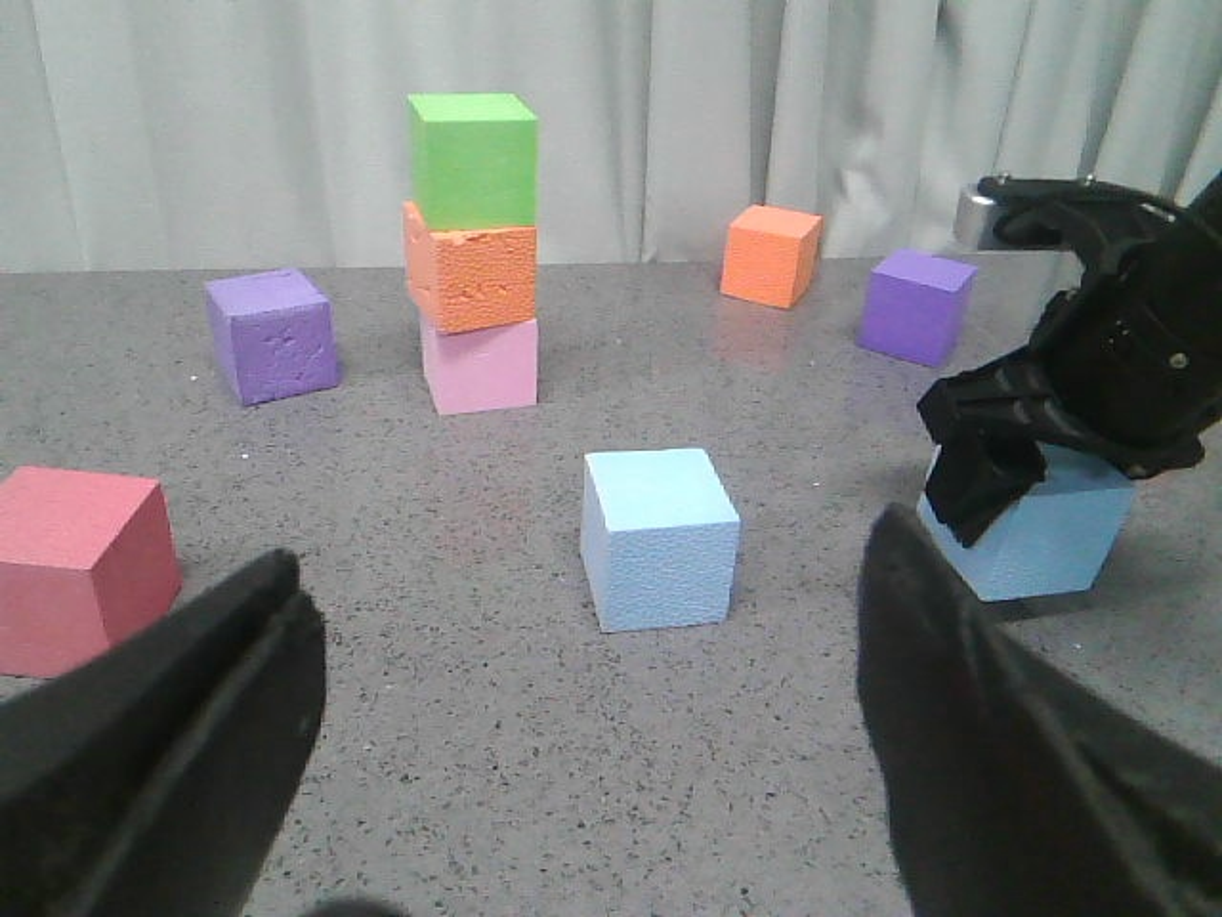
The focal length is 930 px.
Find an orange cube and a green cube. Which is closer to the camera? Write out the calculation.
Orange cube: pixel (770, 239), depth ≈ 72.4 cm
Green cube: pixel (472, 138), depth ≈ 49.4 cm
Depths: 49.4 < 72.4
Answer: green cube
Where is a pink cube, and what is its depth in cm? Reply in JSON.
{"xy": [478, 371], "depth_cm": 56.8}
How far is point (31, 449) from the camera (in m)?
0.518
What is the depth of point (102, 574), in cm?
36.0
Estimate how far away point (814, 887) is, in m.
0.324
